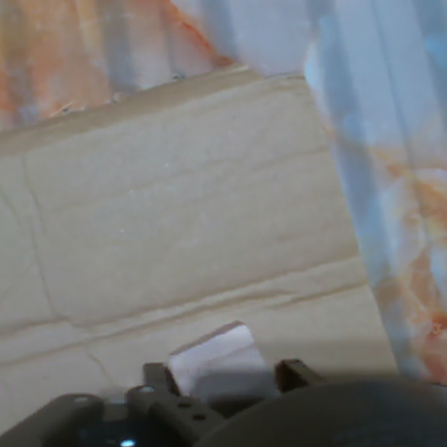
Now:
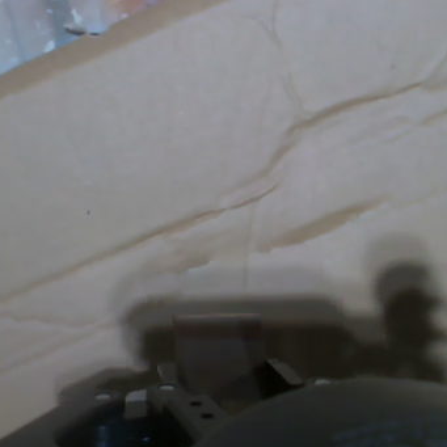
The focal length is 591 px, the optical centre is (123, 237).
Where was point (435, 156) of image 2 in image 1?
out of view
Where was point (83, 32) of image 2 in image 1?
out of view
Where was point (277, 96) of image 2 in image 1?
out of view
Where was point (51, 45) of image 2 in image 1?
out of view
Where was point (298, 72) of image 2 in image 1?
out of view
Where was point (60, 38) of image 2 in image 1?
out of view
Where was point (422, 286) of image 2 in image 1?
out of view
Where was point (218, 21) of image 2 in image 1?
out of view
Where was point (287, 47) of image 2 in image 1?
out of view
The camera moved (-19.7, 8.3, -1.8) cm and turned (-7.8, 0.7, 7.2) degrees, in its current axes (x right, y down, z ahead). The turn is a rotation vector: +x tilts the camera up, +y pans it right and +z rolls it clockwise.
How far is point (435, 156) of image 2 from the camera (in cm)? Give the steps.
Match in image 1: out of view, so can't triangulate
Depth by eye: about 26.5 cm
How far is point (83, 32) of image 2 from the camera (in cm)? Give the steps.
Match in image 1: out of view, so can't triangulate
Depth by eye: about 27.4 cm
